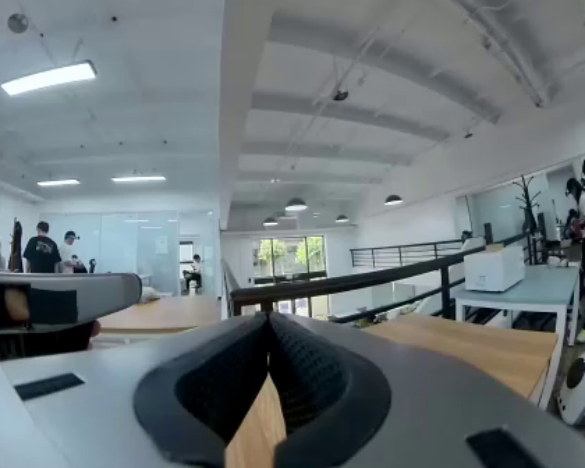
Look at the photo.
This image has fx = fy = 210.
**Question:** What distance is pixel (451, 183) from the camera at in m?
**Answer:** Around 4.60 metres

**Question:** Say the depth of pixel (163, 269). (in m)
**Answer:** Around 4.59 metres

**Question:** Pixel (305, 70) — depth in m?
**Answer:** Around 2.55 metres

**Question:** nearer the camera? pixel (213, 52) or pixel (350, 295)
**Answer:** Pixel (213, 52)

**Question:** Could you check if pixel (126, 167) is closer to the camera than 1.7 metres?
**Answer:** No

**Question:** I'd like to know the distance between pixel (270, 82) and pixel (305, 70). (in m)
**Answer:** Around 0.57 metres

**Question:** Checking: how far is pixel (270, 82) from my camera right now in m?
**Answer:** Around 2.75 metres

